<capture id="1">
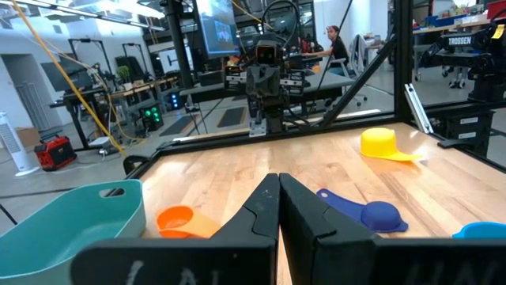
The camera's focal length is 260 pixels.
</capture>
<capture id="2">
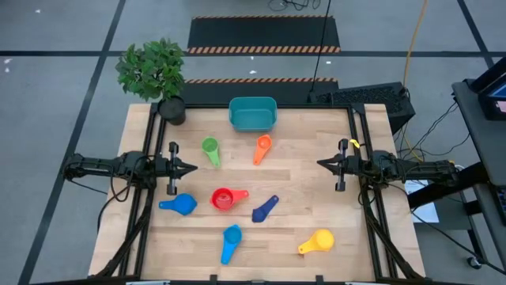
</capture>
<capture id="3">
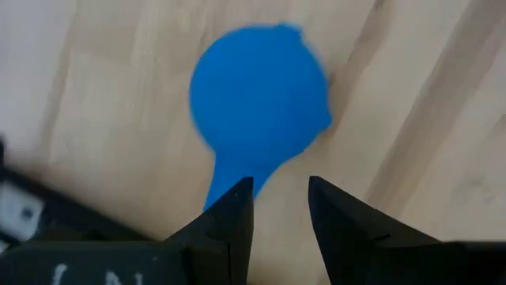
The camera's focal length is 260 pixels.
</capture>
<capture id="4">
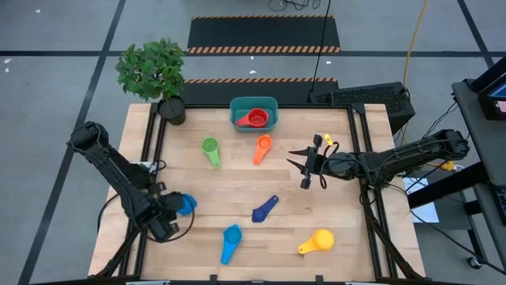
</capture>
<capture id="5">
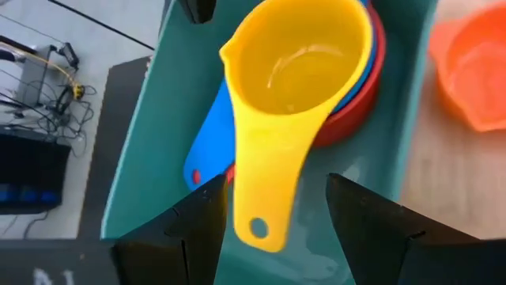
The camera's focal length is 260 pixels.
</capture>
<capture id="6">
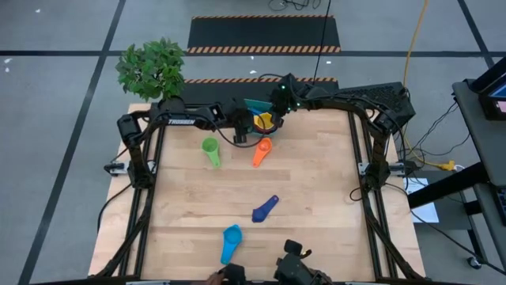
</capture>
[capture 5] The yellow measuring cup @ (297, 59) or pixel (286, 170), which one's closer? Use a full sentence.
Looking at pixel (286, 170) and the yellow measuring cup @ (297, 59), the camera sits closer to pixel (286, 170).
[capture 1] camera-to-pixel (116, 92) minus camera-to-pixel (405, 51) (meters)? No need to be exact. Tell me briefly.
The range offset of pixel (116, 92) beyond pixel (405, 51) is 3.7 m.
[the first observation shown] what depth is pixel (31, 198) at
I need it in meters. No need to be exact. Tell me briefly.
Along the camera's viewing axis, pixel (31, 198) is 2.8 m out.
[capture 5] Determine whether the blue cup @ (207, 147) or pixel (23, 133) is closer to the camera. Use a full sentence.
Between the blue cup @ (207, 147) and pixel (23, 133), the lens is nearest to the blue cup @ (207, 147).
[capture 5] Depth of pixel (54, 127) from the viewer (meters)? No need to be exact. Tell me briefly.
The camera depth at pixel (54, 127) is 2.0 m.
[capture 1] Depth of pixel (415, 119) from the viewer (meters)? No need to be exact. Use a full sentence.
Seen from the camera, pixel (415, 119) lies at a depth of 0.7 m.
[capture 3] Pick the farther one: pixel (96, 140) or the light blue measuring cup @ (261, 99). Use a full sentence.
When pixel (96, 140) and the light blue measuring cup @ (261, 99) are compared by camera distance, the farther is pixel (96, 140).
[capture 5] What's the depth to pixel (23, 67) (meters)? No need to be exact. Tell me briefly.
Pixel (23, 67) sits 2.2 m from the camera.
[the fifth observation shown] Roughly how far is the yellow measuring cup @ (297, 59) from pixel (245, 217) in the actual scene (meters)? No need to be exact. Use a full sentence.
Pixel (245, 217) lies at a distance from the yellow measuring cup @ (297, 59) of about 0.1 m.
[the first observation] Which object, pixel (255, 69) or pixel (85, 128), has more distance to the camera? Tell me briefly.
For pixel (255, 69) versus pixel (85, 128), the deeper object is pixel (85, 128).
